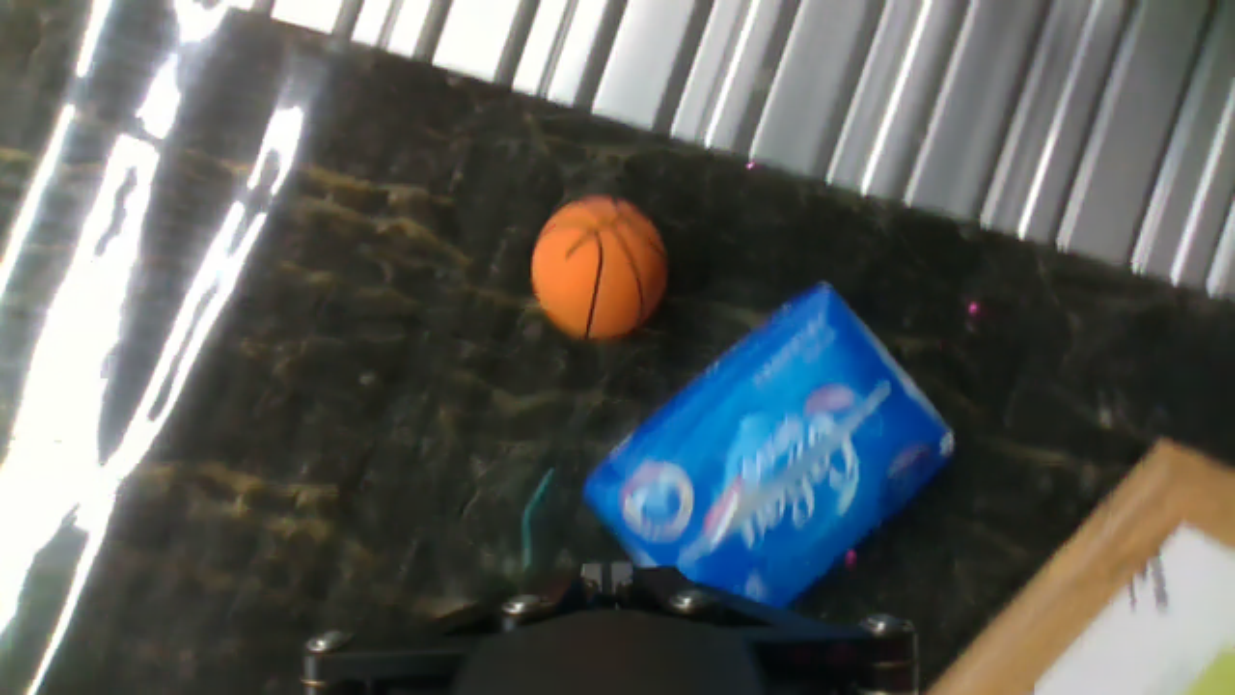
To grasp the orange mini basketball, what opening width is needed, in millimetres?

Close to 57 millimetres.

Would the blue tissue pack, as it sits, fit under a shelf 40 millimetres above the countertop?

no

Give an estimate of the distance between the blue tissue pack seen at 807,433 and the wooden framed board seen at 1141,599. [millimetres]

It comes to 170 millimetres.

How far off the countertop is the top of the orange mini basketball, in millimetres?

Its top is 57 millimetres up.

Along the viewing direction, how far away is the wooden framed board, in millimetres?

It's roughly 387 millimetres from the lens.

